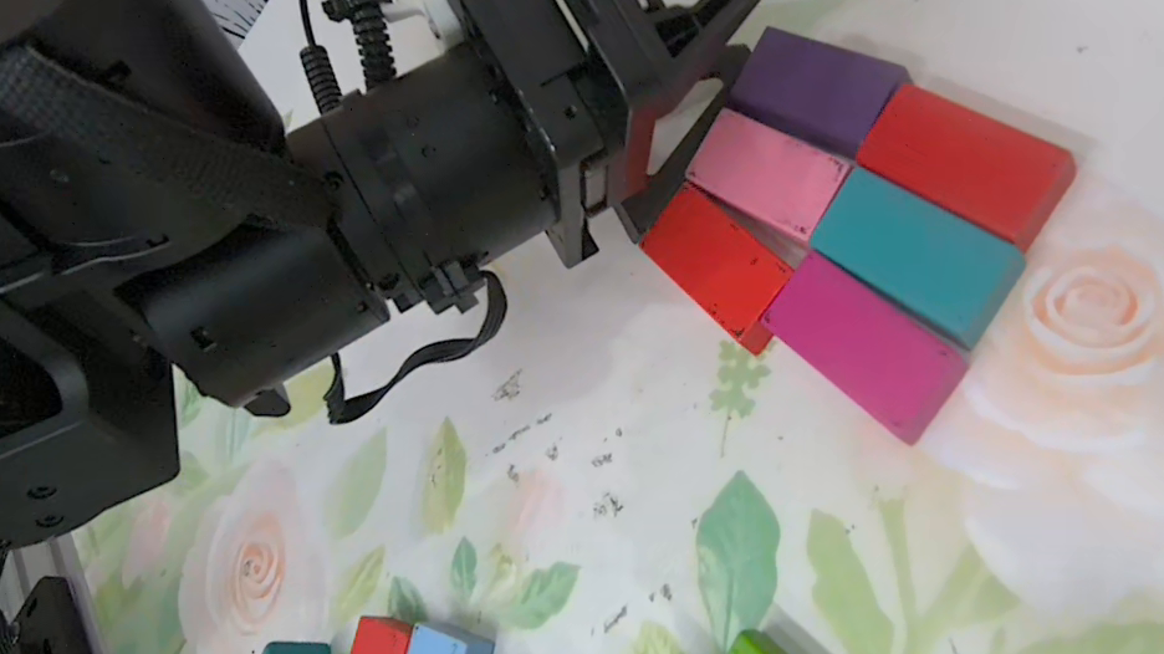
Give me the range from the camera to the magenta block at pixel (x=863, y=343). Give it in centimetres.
approximately 25.8 centimetres
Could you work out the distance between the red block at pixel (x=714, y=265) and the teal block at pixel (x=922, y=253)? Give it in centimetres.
approximately 7.4 centimetres
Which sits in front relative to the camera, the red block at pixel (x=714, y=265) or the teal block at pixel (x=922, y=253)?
the teal block
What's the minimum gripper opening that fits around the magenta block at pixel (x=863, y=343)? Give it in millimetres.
approximately 30 millimetres
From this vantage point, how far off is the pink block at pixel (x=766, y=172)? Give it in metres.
approximately 0.293 metres
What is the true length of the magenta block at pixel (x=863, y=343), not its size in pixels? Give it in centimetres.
approximately 6.1 centimetres
